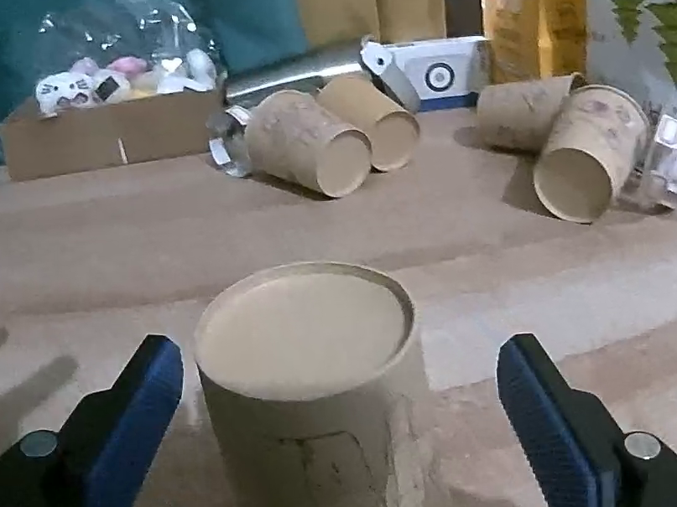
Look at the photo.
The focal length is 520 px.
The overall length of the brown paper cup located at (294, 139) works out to 0.099 meters.
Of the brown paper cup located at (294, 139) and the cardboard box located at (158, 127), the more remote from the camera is the cardboard box.
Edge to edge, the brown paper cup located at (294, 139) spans 0.057 meters.
